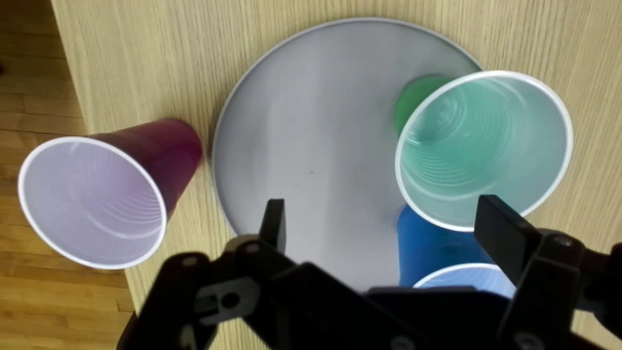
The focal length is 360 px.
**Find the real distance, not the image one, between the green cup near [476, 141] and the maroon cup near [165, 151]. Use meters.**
0.241 meters

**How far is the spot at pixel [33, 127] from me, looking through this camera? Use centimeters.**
114.7 centimeters

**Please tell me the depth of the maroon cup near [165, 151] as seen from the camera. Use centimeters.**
25.9 centimeters

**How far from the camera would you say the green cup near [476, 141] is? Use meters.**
0.288 meters

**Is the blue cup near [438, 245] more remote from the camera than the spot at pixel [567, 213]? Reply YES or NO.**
NO

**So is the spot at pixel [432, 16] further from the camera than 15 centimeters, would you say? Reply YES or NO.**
YES

